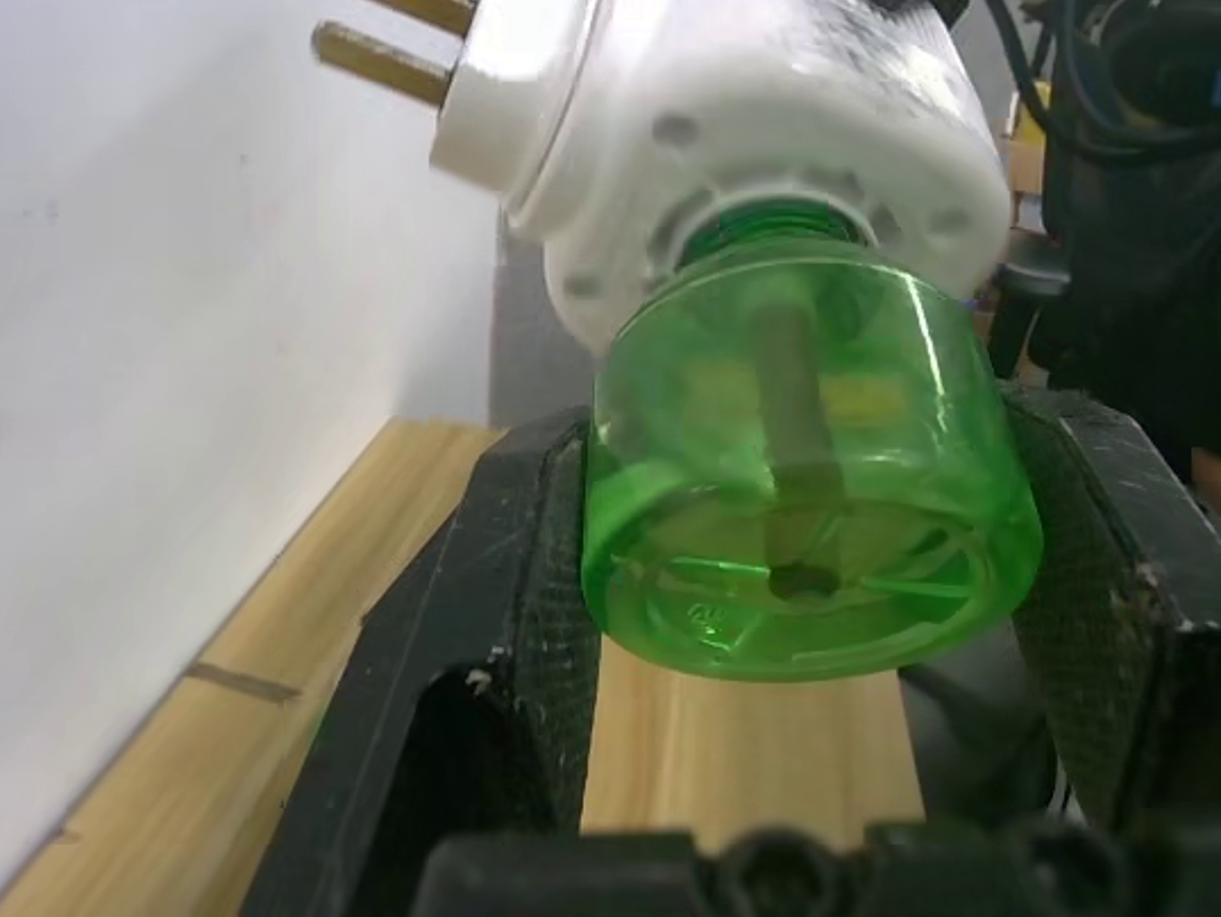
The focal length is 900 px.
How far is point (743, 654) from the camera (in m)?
0.093
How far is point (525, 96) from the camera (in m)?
0.102
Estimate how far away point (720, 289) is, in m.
0.088
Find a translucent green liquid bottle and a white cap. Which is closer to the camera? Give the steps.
Translucent green liquid bottle: at (813, 509), depth: about 7.5 cm
White cap: at (516, 76), depth: about 10.2 cm
Depths: 7.5 < 10.2
Answer: translucent green liquid bottle
